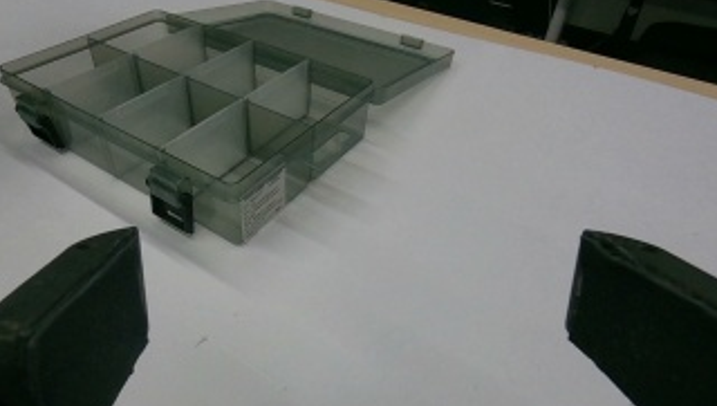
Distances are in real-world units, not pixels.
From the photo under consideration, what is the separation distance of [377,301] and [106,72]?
221 millimetres

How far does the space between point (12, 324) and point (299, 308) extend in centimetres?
16.3

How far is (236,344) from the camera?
7.82 inches

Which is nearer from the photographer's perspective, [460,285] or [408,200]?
[460,285]

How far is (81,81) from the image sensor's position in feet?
0.922

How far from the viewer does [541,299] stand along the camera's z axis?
0.233 m

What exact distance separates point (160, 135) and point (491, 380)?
0.725 ft

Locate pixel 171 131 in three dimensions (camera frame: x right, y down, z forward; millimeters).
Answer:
(-114, -44, 290)

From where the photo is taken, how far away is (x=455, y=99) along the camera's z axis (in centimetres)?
37.4

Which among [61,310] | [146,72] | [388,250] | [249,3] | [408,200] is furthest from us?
[249,3]

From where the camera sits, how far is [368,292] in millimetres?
227

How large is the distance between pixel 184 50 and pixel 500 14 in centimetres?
175.9

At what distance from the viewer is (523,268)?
0.248 metres

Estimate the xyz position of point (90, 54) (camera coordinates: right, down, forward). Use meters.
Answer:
(-0.187, -0.104, 0.327)

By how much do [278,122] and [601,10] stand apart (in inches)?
56.40

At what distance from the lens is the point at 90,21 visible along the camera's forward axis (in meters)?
0.440

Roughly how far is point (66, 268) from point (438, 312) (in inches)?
6.88

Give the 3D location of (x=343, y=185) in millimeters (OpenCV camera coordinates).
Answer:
(-9, -10, 285)

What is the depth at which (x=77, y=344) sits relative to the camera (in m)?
0.066

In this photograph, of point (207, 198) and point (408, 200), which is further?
point (408, 200)

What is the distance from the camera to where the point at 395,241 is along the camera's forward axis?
0.835 ft

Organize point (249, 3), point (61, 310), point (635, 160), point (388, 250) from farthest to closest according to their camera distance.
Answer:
point (249, 3), point (635, 160), point (388, 250), point (61, 310)

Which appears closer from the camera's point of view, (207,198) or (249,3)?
(207,198)
